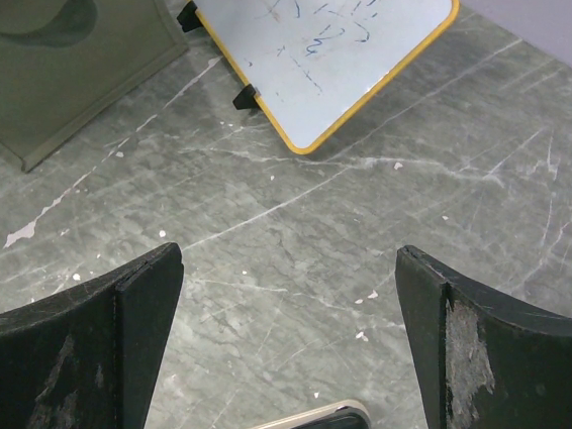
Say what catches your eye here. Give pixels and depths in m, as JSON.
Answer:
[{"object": "worktop", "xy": [498, 197], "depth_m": 0.422}]

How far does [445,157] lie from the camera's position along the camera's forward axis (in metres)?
0.440

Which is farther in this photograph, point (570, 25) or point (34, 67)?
point (570, 25)

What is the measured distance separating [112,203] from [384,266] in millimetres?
299

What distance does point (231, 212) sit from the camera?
430 mm

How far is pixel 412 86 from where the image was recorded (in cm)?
47.4

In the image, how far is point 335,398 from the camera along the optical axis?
1.201 ft

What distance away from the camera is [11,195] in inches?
17.70

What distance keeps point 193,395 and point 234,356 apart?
1.95 inches

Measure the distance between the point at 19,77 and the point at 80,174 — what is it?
112 millimetres

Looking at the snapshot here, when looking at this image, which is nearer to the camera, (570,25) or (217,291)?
(217,291)

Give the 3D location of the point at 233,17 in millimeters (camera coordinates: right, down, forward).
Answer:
(-61, -232, 462)

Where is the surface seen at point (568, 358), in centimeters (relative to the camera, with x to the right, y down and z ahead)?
(4.0, 2.1, 5.5)

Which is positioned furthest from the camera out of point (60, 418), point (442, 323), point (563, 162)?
point (563, 162)

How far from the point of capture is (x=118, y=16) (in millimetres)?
427

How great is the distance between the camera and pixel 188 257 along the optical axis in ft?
1.365

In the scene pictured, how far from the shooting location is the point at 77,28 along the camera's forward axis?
34.1 centimetres

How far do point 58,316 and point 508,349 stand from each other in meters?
0.085
